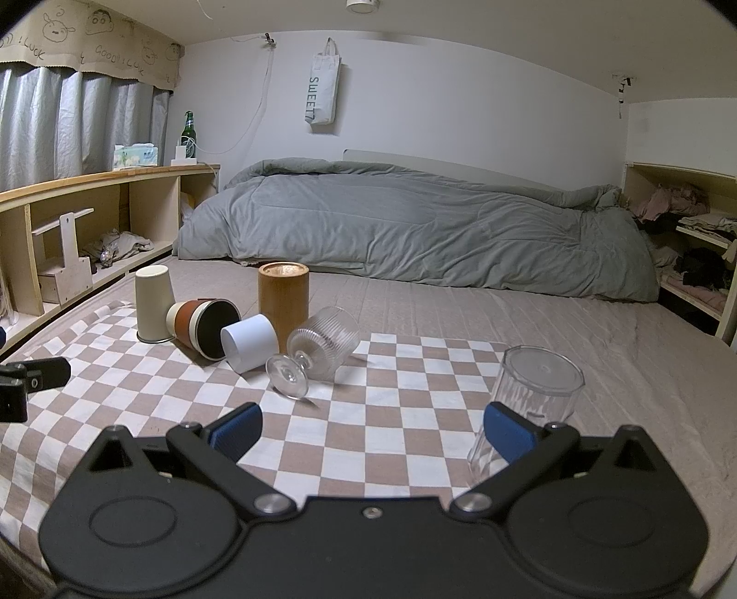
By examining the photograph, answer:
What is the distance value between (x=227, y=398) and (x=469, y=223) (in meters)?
1.035

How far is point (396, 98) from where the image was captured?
121.5cm

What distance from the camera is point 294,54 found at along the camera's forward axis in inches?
43.92

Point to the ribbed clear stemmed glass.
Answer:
[318,347]

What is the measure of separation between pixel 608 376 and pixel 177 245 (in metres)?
1.278

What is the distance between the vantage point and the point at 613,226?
1.201 metres

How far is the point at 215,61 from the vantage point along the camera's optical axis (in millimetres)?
1102

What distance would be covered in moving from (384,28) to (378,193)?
777mm

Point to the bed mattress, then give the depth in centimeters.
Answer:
(506,314), 90.3 centimeters

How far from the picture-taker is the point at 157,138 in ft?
3.874

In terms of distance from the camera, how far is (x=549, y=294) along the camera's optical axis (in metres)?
1.097

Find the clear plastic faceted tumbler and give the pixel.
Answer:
[529, 401]

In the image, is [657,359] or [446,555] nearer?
[446,555]

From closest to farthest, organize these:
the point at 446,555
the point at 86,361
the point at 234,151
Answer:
the point at 446,555 → the point at 86,361 → the point at 234,151

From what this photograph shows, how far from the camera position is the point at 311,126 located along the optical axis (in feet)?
4.140

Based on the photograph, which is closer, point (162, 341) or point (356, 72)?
point (162, 341)

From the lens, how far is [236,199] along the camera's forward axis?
1051 mm

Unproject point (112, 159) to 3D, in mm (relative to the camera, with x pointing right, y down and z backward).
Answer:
(-908, -551, -824)

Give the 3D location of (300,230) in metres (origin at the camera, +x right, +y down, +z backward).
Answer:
(-0.237, -0.282, -1.040)

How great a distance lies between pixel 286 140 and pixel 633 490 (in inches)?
60.24
